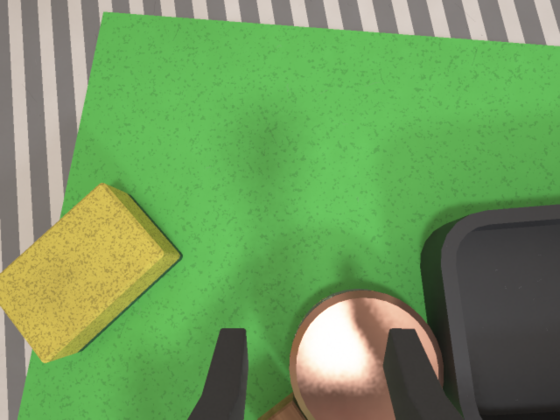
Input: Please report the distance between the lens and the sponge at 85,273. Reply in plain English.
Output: From where the picture was taken, the sponge at 85,273 is about 9.5 inches away.
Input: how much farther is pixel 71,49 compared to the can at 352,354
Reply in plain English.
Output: With the can at 352,354 set to zero depth, pixel 71,49 sits at 3.3 inches.
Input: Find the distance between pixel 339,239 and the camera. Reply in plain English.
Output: Looking through the camera, pixel 339,239 is about 10.8 inches away.
